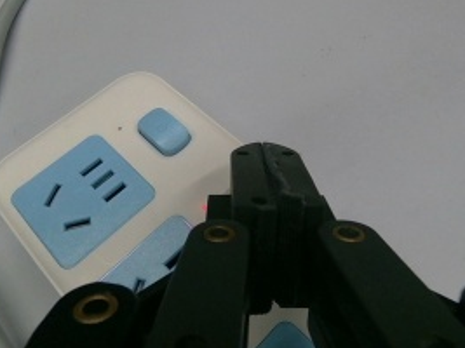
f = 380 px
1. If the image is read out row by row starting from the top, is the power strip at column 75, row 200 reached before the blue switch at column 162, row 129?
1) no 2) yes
1
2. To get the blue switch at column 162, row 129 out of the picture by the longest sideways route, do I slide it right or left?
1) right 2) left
1
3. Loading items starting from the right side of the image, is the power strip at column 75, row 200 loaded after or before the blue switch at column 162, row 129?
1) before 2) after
2
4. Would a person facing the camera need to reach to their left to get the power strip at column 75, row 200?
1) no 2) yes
1
